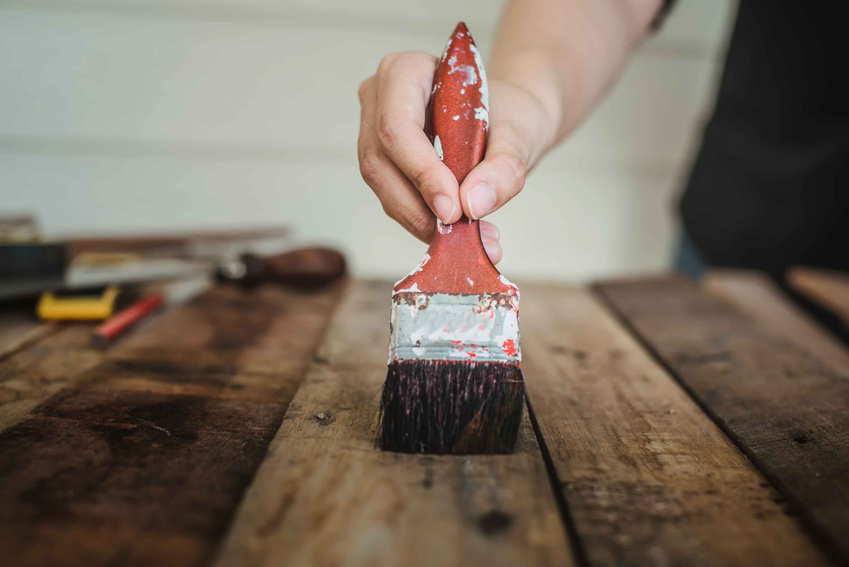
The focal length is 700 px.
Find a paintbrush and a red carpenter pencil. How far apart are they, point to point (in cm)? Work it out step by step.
Paintbrush: pixel (456, 304), depth ~ 34.1 cm
Red carpenter pencil: pixel (126, 318), depth ~ 50.4 cm
Difference across the image ~ 23.0 cm
Depth difference = 50.4 - 34.1 = 16.3 cm
Straight-line distance = sqrt(difference across the image**2 + depth difference**2) = sqrt(23.0**2 + 16.3**2) = 28.2 cm
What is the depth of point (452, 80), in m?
0.367
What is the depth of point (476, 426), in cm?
33.6
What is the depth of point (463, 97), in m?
0.365
